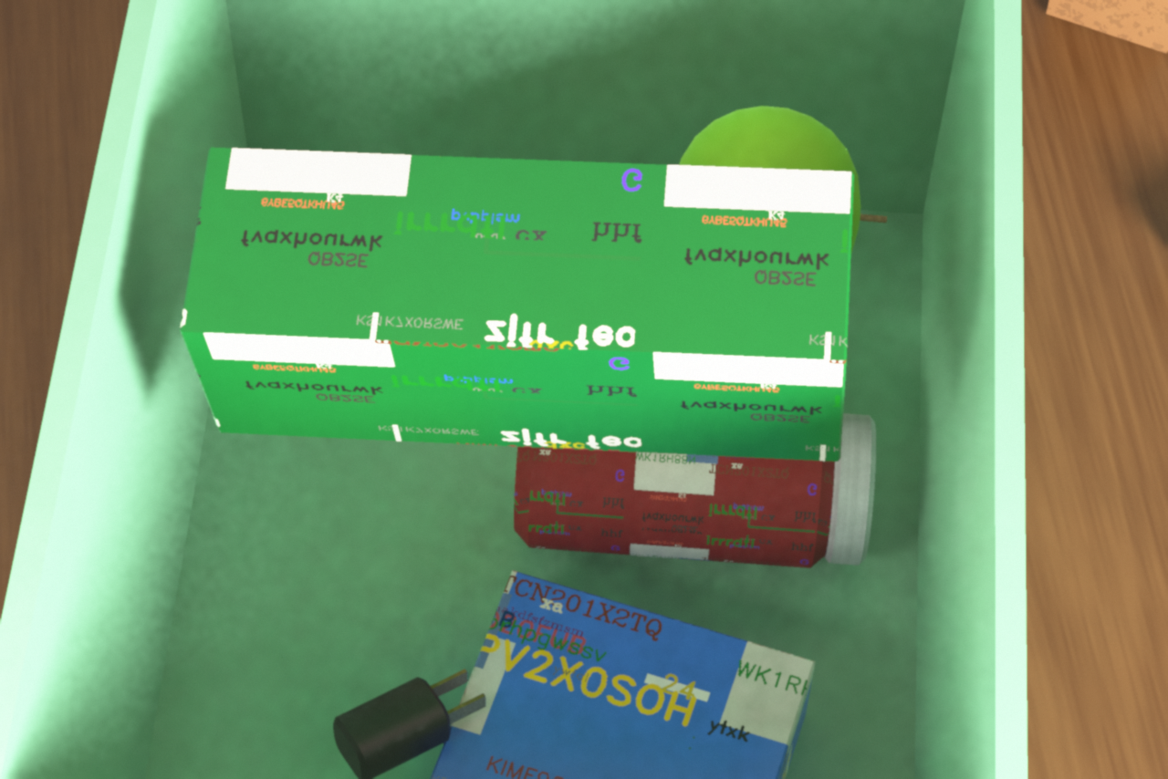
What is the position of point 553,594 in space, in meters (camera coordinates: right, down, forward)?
(-0.011, 0.075, 1.029)

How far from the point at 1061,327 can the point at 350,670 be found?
1.063 feet

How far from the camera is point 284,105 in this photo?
1147 millimetres

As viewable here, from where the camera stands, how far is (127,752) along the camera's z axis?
3.274ft

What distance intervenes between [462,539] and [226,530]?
9.1cm

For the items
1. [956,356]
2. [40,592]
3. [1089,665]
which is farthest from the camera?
[1089,665]

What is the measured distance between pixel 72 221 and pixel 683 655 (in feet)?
1.105

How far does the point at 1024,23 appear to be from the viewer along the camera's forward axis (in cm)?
123.6

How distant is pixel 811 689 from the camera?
1061mm

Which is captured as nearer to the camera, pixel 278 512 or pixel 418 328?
pixel 418 328

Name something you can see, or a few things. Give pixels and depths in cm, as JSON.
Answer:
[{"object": "box", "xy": [523, 302], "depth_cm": 89.6}]

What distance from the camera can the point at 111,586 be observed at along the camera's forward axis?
947mm

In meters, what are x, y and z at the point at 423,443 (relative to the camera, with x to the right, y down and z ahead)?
(-0.063, 0.021, 1.115)

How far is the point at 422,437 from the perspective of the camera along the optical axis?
0.954m

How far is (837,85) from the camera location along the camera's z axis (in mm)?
1109

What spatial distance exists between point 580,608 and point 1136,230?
313 millimetres

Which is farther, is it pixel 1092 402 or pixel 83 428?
pixel 1092 402

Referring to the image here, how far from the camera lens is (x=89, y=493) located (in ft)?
2.952
